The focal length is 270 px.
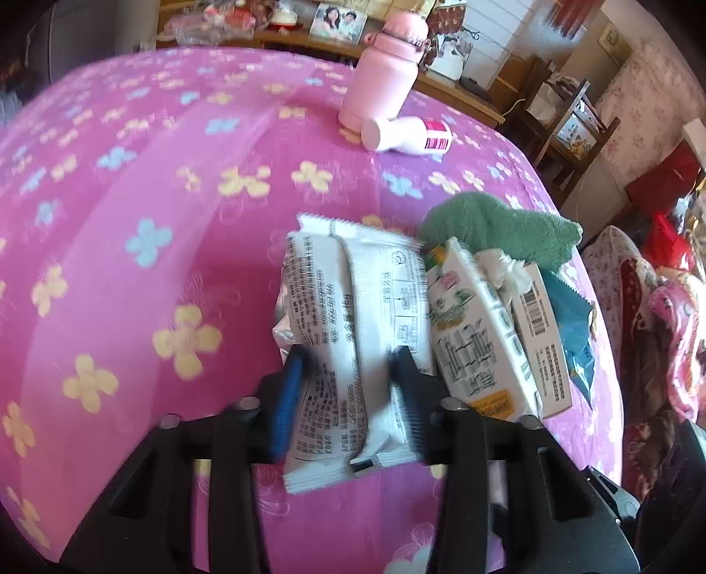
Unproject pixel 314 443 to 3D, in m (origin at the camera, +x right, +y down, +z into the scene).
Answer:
(-0.015, 0.065, 0.100)

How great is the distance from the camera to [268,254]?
0.170 metres

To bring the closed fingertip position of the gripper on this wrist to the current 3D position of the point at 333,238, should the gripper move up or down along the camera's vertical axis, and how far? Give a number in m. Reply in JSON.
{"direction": "up", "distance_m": 0.058}

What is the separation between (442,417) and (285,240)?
14.7 cm

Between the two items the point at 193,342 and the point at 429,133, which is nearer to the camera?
the point at 193,342

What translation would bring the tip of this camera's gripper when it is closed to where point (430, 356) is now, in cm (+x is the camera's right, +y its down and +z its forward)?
(4.3, 0.1, 0.4)

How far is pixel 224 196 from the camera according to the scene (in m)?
0.183

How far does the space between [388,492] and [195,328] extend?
0.456 feet

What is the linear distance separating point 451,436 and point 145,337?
0.502 ft

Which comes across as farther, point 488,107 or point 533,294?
point 488,107

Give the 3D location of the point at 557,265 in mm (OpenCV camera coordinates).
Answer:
(142, -16, 146)

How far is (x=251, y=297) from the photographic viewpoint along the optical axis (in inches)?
5.98

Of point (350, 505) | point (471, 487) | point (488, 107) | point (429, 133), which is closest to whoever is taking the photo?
point (471, 487)

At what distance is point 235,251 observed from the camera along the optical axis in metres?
0.163

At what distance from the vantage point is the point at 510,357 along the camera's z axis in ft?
0.385

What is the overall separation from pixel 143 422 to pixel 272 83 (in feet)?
1.468

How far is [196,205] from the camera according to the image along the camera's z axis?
171 mm

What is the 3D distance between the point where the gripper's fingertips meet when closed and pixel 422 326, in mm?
40

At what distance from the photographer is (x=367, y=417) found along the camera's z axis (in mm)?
102

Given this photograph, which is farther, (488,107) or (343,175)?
(488,107)

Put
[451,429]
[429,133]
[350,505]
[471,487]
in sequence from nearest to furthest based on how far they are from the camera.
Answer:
[471,487], [451,429], [350,505], [429,133]

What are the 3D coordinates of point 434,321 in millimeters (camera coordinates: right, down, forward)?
(47, 18, 144)

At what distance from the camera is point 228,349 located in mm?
133

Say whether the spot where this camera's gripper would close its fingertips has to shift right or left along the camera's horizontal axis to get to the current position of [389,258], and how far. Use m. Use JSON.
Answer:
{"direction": "right", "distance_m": 0.020}

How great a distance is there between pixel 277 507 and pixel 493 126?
1574 millimetres

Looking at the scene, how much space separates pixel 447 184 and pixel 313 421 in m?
0.290

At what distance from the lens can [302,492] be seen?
0.350 ft
